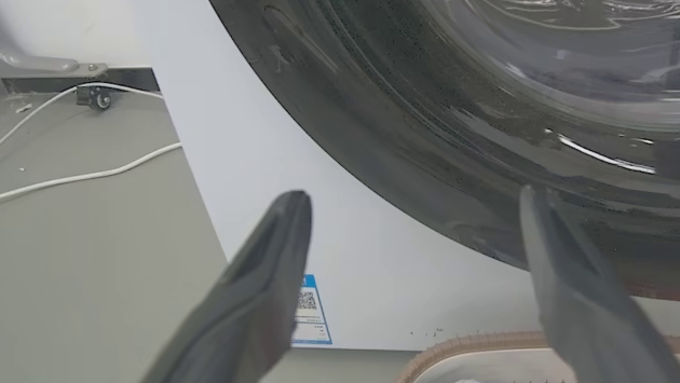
- depth check: the machine @ (250, 133) vs the point at (177, 248), which is farther
Answer NOT_FOUND if you can't see it.
- The point at (177, 248)
- Work out how far the point at (29, 85) is from the point at (289, 146). Measure in inches.
- 38.1 inches
- Where in the image can you see a door? Answer NOT_FOUND if you can't see it.
- (423, 107)
- Find the distance between the point at (371, 28) and the camera. Measure in inches.
- 11.7 inches
